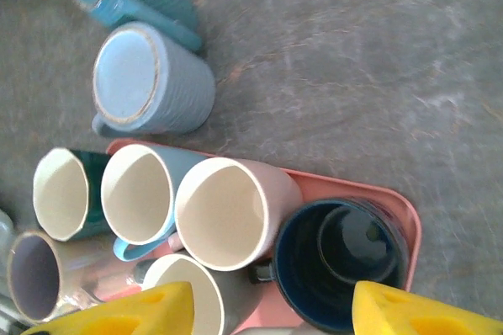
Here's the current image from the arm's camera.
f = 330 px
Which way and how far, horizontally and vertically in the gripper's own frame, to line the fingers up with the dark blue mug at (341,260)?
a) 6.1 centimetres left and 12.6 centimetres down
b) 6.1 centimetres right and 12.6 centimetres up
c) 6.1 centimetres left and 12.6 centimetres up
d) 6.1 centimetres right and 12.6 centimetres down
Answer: d
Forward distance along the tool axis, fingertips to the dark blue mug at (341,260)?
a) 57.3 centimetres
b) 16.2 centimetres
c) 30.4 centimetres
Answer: b
